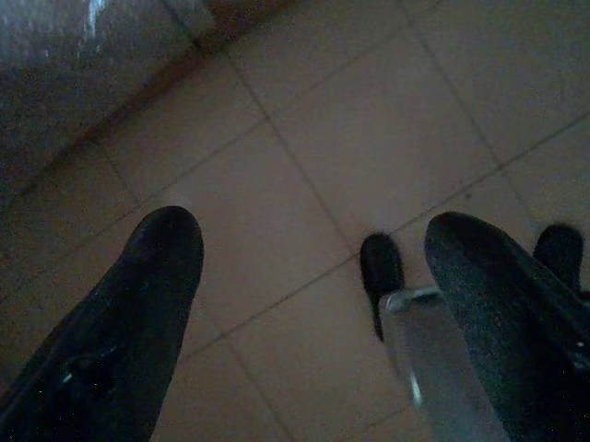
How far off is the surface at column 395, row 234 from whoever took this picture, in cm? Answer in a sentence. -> The camera sees the surface at column 395, row 234 at a depth of 66cm.
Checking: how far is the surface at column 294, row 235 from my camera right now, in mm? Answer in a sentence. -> The distance from the camera to the surface at column 294, row 235 is 679mm.
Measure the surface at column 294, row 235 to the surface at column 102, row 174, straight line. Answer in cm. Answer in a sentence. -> Going straight from the surface at column 294, row 235 to the surface at column 102, row 174 covers 38cm.
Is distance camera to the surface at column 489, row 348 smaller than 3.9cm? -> no
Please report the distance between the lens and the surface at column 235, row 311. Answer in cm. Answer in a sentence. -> The estimated depth of the surface at column 235, row 311 from the camera is 70cm.
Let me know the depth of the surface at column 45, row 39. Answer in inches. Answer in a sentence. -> In this image, the depth of the surface at column 45, row 39 is roughly 13in.
